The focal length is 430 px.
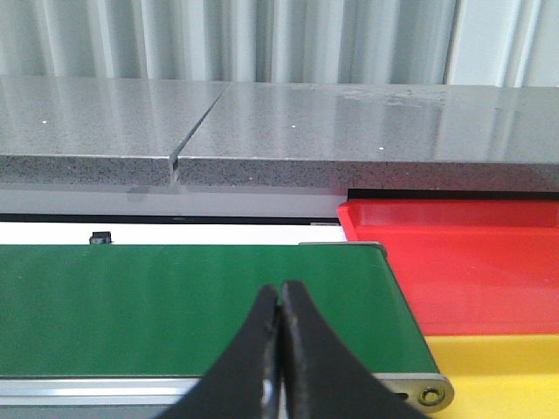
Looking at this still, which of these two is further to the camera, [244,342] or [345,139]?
[345,139]

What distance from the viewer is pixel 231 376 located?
0.237 feet

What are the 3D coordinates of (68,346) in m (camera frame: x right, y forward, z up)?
(-0.129, 0.261, -0.088)

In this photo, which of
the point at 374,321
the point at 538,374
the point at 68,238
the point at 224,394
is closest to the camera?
the point at 224,394

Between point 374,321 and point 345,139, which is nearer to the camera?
point 374,321

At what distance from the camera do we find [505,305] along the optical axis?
1.356ft

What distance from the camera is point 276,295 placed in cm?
10.4

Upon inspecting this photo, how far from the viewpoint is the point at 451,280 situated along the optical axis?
0.45 m

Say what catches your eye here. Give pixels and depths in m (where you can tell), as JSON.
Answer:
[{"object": "red tray", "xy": [463, 262], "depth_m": 0.479}, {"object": "yellow tray", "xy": [499, 371], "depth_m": 0.324}, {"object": "grey ledge", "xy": [305, 122]}, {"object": "green belt", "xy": [175, 305], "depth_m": 0.298}]

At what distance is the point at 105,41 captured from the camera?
964mm

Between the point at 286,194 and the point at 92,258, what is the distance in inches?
9.91

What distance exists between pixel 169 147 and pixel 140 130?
0.10 meters

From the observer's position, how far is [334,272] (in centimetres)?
33.6

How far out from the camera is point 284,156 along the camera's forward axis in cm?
51.4

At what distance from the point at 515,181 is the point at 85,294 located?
0.48 m

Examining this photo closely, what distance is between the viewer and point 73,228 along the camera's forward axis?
52.5 cm

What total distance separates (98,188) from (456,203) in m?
0.45

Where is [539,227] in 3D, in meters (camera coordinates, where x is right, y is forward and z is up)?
(0.324, 0.545, -0.034)
